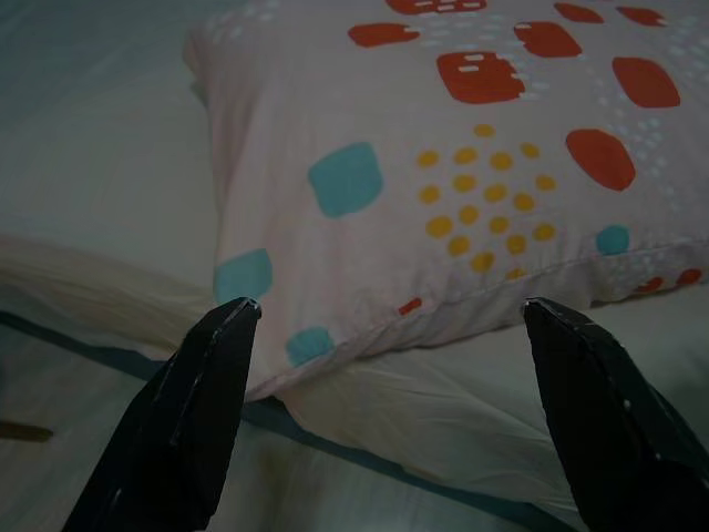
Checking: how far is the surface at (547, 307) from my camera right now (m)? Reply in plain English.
The z-distance from the camera to the surface at (547, 307) is 0.104 metres.

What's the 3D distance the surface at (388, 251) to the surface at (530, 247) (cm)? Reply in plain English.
The segment joining the surface at (388, 251) and the surface at (530, 247) has a length of 10.1 centimetres.

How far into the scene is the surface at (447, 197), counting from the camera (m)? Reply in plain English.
The camera sees the surface at (447, 197) at a depth of 0.312 metres.

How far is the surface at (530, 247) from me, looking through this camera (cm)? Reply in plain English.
Along the camera's viewing axis, the surface at (530, 247) is 32.1 centimetres out.

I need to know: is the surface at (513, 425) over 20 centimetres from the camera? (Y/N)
Y.

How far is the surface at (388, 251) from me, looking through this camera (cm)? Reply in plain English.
The camera sees the surface at (388, 251) at a depth of 30.8 centimetres.

